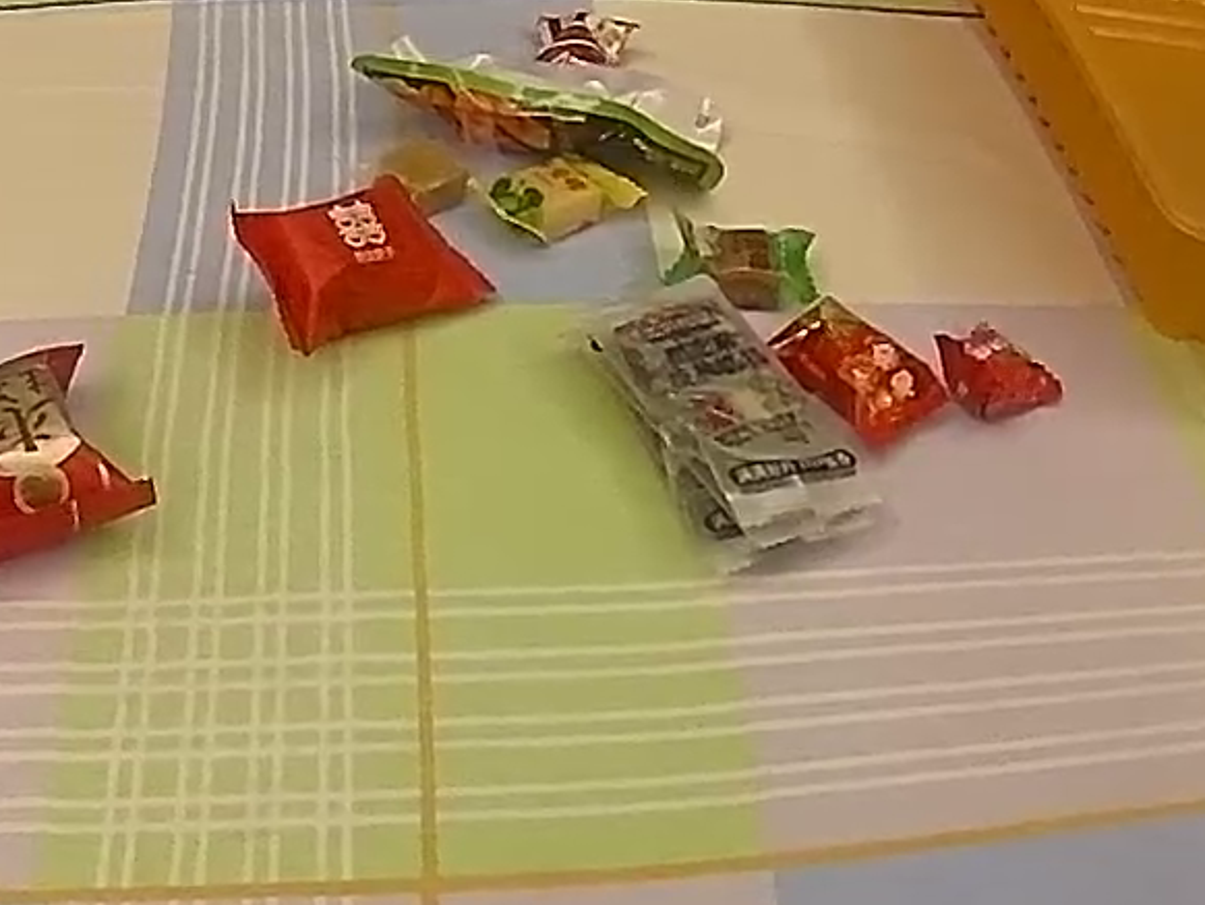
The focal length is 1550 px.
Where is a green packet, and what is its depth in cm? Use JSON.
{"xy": [514, 110], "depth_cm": 43.8}
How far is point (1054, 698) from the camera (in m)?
0.347
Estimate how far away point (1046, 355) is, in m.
0.421
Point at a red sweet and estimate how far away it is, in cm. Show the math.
Pixel: (365, 259)
Opposite edges: (345, 194), (382, 324)
Span in the image = √((382 − 345)² + (324 − 194)²) = 135 px
True span ≈ 3.6 cm
Distance from the camera = focal length × true span / span in the image = 1550 × 3.6 / 135 = 41.3 cm
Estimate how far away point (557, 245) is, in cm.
43.4
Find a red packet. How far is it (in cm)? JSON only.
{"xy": [32, 483], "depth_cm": 33.4}
